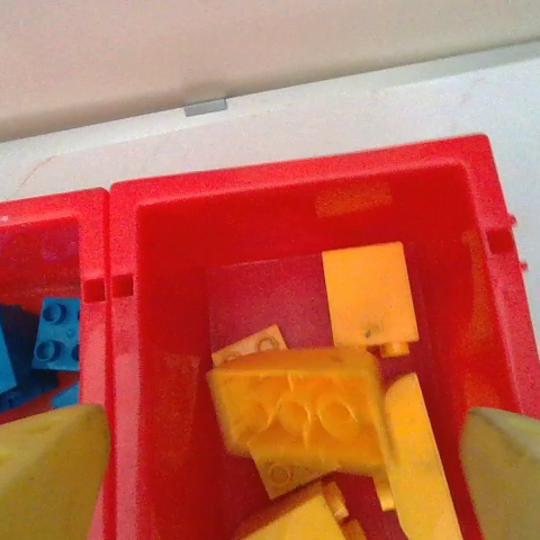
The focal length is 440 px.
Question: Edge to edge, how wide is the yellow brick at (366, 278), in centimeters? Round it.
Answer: 3 centimeters.

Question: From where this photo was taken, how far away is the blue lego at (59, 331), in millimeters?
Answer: 190 millimeters.

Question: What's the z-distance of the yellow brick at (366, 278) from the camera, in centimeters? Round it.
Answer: 17 centimeters.

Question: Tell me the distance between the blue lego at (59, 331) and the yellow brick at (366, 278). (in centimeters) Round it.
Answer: 13 centimeters.

